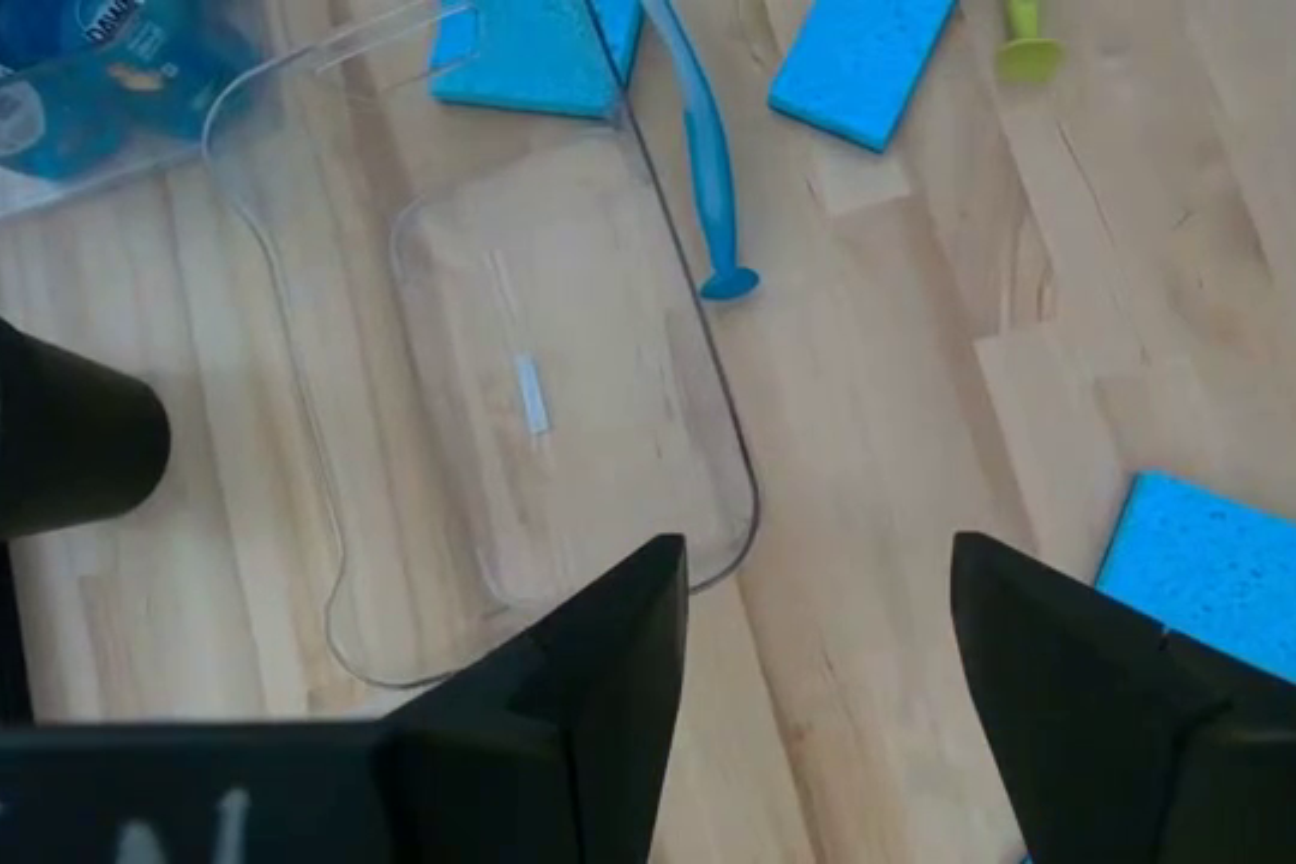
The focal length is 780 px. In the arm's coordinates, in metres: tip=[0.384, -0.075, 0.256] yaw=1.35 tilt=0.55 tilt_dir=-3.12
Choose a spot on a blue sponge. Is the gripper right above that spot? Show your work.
Blue sponge: at (848, 75)
Spot straight below the gripper: (863, 580)
Gap right in the picture: about 0.002 m
Gap up in the picture: about 0.238 m
Picture right, in the arm's axes = (cos(yaw), sin(yaw)) = (cos(1.35), sin(1.35)) = (0.219, 0.976)
Picture up, in the arm's axes = (-sin(yaw), cos(yaw)) = (-0.976, 0.219)
Move = gap right * picture right + gap up * picture up = 0.002 * (0.219, 0.976) + 0.238 * (-0.976, 0.219) = (-0.232, 0.054) m
Target = tip + move = (0.384, -0.075) + (-0.232, 0.054) = (0.152, -0.021) m
Distance to move = sqrt((-0.232)^2 + 0.054^2) = 0.238 m
Lined up (within 0.02 m)? 0.238 >= 0.02, so no
